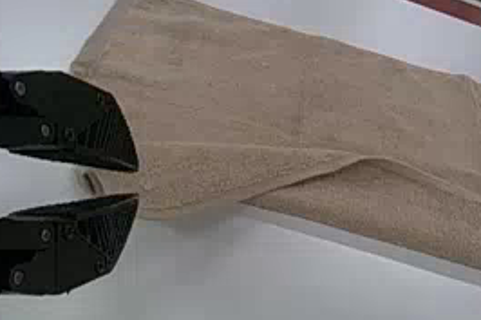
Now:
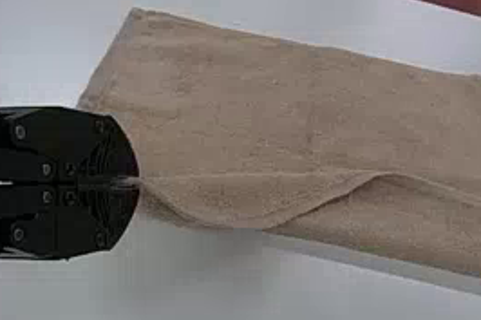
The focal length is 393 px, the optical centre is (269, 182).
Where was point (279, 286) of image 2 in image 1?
[260, 256]
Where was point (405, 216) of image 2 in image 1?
[388, 198]
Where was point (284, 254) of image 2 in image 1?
[267, 226]
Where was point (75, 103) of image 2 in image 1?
[67, 69]
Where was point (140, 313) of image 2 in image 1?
[118, 273]
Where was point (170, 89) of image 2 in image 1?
[162, 62]
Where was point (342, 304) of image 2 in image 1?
[322, 278]
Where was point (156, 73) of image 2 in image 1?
[149, 46]
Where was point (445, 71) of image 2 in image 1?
[433, 69]
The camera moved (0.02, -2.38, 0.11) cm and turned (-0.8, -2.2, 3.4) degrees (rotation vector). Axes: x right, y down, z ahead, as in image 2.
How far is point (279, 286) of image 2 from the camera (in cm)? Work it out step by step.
Same point in image 1: (260, 256)
Lens distortion: small
Without the rotation = (260, 256) rotated by (0.8, 2.2, -3.4) degrees = (279, 250)
Parallax in y = 250 - 286 = -36 px
Pixels from centre = 250 - 182 = 68 px
Depth = (focal length * move down - pixels from centre * move ahead) / parallax = (393 * (-2.38) - 68 * 0.11) / (-36) = (-935.34 - 7.48) / (-36) = -942.82 / (-36) = 26.2 cm
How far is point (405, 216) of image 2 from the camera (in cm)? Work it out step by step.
Same point in image 1: (388, 198)
Lens distortion: small
Without the rotation = (388, 198) rotated by (0.8, 2.2, -3.4) degrees = (405, 185)
Parallax in y = 185 - 216 = -31 px
Pixels from centre = 185 - 182 = 3 px
Depth = (focal length * move down - pixels from centre * move ahead) / parallax = (393 * (-2.38) - 3 * 0.11) / (-31) = (-935.34 - 0.33) / (-31) = -935.67 / (-31) = 30.2 cm
